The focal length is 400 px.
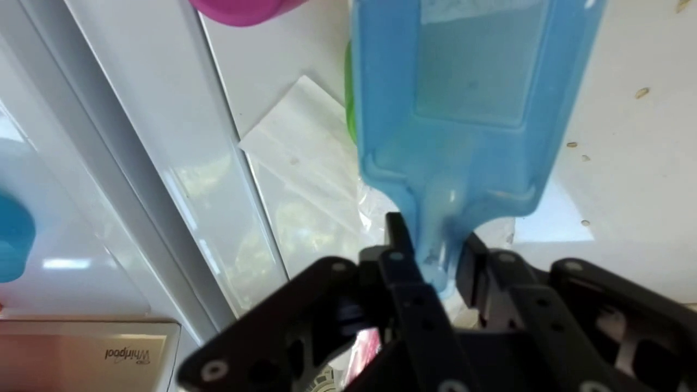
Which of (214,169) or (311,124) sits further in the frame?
(214,169)

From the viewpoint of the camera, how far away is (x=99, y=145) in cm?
38.5

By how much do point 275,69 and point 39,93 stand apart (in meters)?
0.200

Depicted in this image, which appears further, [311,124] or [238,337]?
[311,124]

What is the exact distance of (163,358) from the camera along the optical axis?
0.518 metres

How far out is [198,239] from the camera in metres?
0.427

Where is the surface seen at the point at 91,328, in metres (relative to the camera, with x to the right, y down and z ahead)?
(-0.353, 0.177, 0.542)

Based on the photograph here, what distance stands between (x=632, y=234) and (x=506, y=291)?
0.360 meters

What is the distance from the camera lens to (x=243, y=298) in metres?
0.496

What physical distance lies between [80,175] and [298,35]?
258 mm

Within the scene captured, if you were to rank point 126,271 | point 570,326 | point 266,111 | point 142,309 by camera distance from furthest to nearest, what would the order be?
1. point 142,309
2. point 126,271
3. point 266,111
4. point 570,326

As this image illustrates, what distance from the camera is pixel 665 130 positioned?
303 millimetres

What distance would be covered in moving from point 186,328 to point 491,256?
0.531 metres

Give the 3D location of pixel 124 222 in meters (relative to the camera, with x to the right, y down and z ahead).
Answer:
(-0.240, 0.026, 0.423)

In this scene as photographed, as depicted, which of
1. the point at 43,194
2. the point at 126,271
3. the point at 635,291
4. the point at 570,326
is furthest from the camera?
the point at 126,271

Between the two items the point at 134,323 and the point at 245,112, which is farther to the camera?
the point at 134,323

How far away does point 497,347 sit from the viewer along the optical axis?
0.297 feet

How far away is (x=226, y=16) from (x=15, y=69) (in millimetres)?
232

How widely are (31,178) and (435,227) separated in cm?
41.3

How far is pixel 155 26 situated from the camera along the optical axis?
0.281 m

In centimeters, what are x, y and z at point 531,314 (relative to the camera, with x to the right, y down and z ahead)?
(4.1, 2.7, 9.2)

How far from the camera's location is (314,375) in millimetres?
109

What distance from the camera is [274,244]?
1.425 feet
